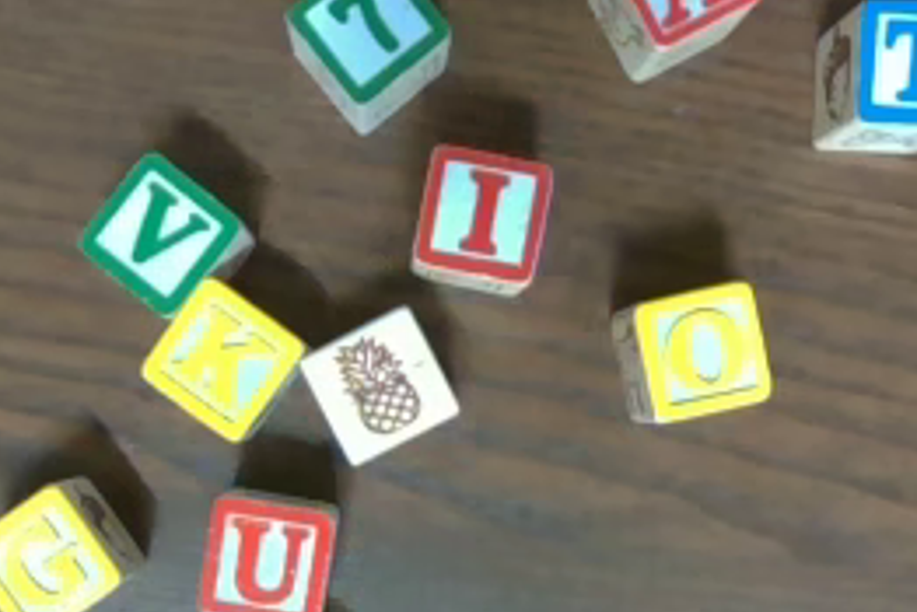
[request] How wide do my fingers need to spread to hold the yellow-faced cube seen at [687, 337]? A rough figure will do.
[reply] 3 centimetres
[request] The pineapple-picture cube seen at [376, 375] — how wide is it in reality? A rough figure will do.
[reply] 3 centimetres
[request] what depth is the yellow cube seen at [57, 550] at
A rough figure will do.
[reply] 28 centimetres
